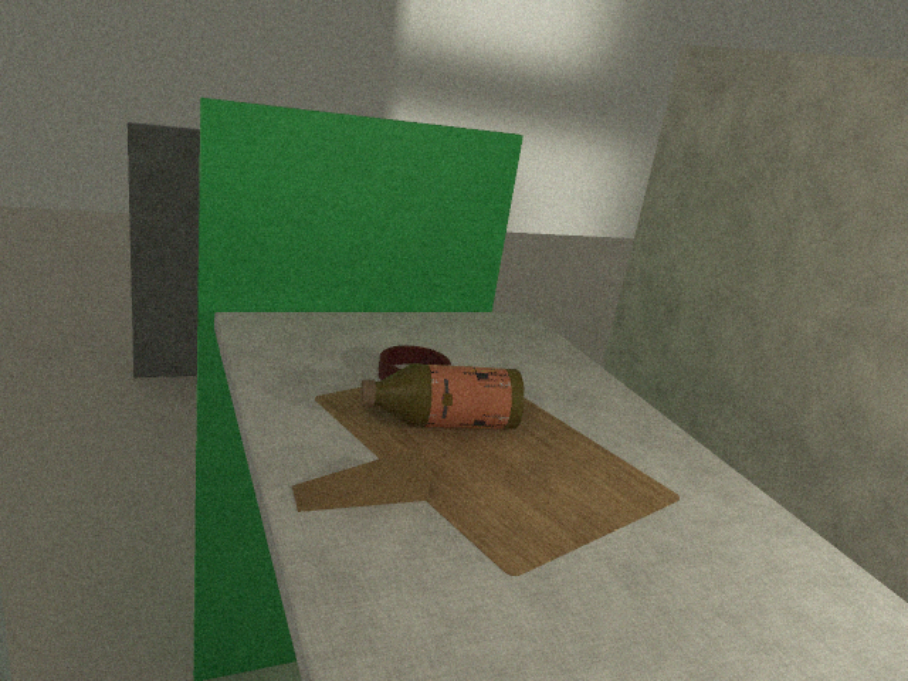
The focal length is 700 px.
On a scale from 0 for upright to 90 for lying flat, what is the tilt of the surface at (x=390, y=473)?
About 74°.

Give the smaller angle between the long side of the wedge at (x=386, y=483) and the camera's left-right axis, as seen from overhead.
About 20°.

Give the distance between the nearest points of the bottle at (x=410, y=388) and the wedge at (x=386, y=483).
About 7.5cm.

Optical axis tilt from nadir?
About 68°.

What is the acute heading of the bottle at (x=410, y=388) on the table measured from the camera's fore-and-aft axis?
About 75°.

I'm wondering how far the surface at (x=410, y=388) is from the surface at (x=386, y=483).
About 13.9cm.

